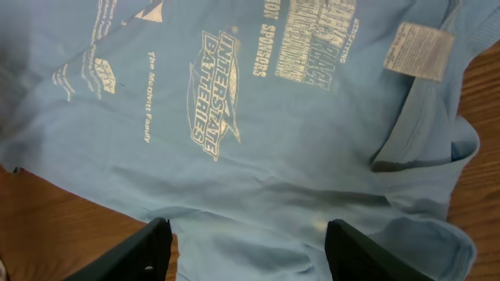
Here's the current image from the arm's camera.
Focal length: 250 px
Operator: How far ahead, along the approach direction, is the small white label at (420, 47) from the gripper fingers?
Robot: Looks like 4.8 inches.
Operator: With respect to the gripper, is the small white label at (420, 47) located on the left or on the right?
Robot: It's right for the small white label at (420, 47).
